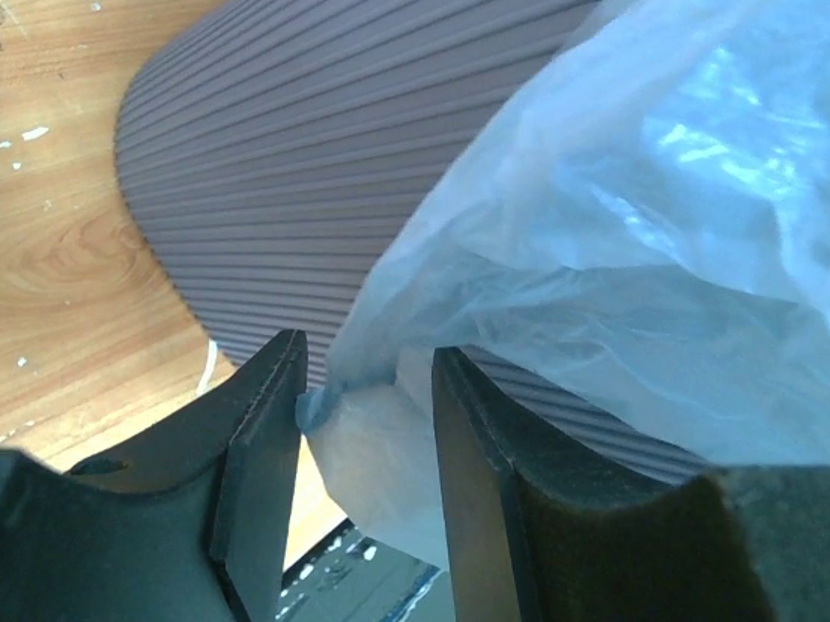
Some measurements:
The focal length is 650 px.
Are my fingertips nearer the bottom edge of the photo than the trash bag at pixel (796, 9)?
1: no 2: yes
2
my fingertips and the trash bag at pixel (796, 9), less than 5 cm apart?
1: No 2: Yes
1
